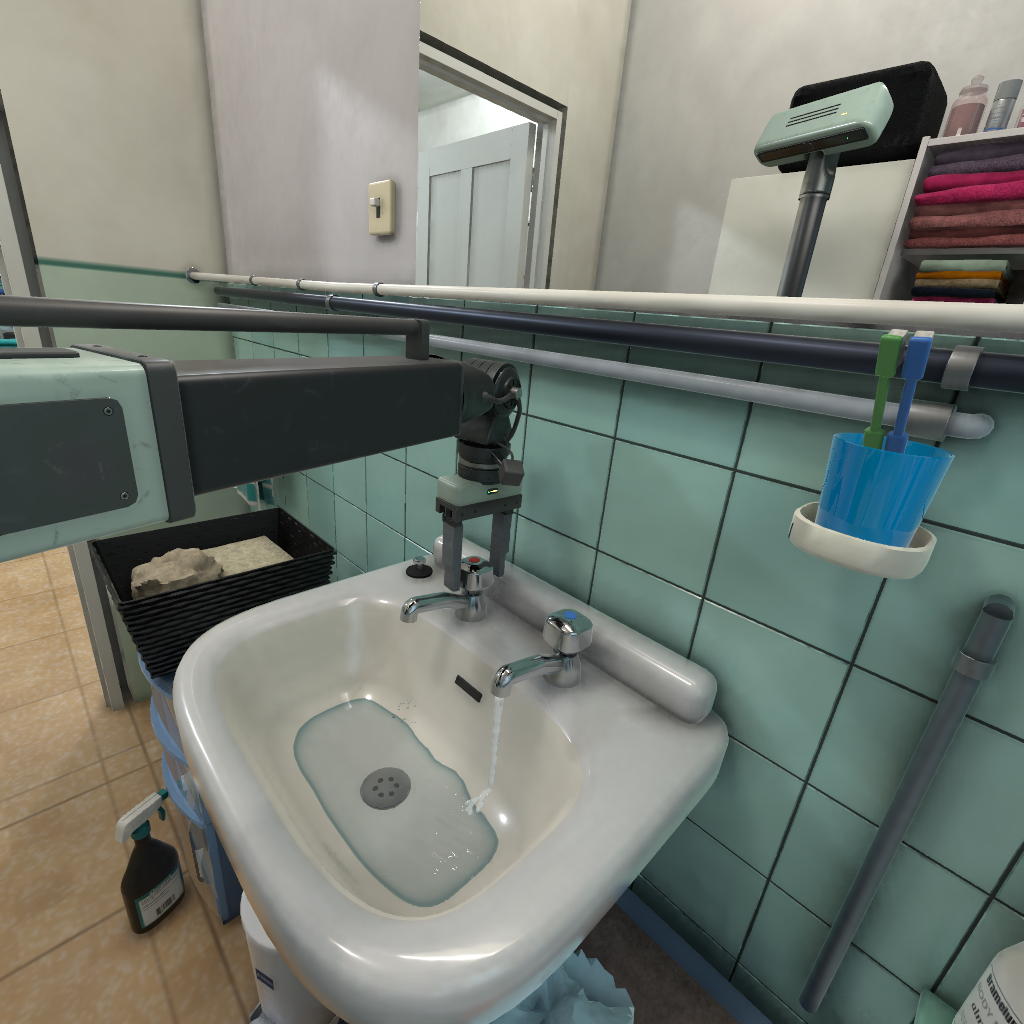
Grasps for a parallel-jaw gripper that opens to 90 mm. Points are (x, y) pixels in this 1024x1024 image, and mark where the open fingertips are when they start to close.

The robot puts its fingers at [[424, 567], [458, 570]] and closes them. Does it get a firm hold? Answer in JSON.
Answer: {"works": false, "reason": "finger_hits_object"}

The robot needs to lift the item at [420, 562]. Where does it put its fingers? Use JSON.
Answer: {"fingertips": [[401, 570], [436, 572]]}

